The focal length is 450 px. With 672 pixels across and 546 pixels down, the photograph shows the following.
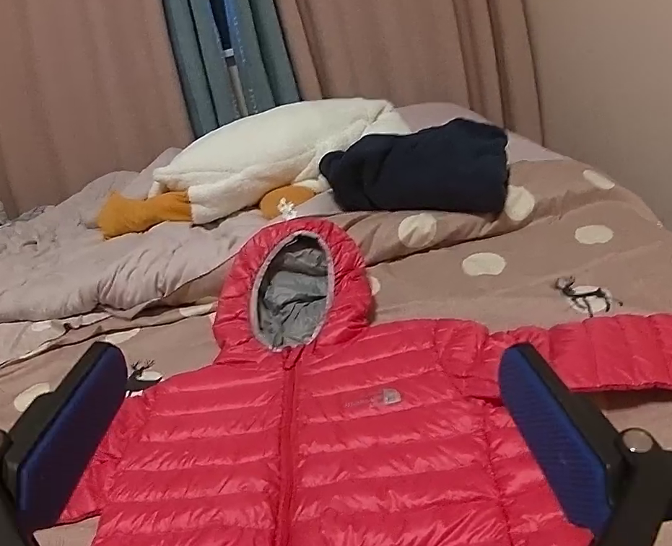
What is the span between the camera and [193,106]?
4.250 feet

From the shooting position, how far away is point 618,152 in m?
1.089

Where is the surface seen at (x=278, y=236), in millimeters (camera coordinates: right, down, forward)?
(-80, -50, 610)

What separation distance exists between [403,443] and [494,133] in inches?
22.93

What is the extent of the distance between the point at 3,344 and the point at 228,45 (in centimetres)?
110.6

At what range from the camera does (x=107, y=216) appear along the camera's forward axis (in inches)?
35.76

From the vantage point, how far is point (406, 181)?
69.6 cm

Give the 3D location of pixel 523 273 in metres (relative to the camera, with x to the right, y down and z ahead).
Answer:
(0.259, 0.006, 0.575)

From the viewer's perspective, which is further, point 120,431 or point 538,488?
point 120,431

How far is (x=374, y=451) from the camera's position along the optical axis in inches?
13.79

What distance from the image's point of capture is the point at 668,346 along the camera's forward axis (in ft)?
1.168

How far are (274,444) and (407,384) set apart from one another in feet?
0.447

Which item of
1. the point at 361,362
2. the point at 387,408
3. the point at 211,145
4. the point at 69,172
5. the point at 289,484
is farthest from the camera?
the point at 69,172

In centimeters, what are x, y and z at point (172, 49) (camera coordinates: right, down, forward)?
(-52.1, -70.4, 121.6)

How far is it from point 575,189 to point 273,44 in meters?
0.985

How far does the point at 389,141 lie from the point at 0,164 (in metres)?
1.468

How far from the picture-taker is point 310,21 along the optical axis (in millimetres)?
1214

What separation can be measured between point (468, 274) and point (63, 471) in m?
0.591

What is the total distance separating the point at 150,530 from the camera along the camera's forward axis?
294 mm

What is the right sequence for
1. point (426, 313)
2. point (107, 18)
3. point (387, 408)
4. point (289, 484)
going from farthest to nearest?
point (107, 18) > point (426, 313) > point (387, 408) > point (289, 484)

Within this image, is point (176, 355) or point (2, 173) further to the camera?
point (2, 173)

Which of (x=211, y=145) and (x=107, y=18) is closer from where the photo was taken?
(x=211, y=145)

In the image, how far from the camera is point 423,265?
2.174 ft
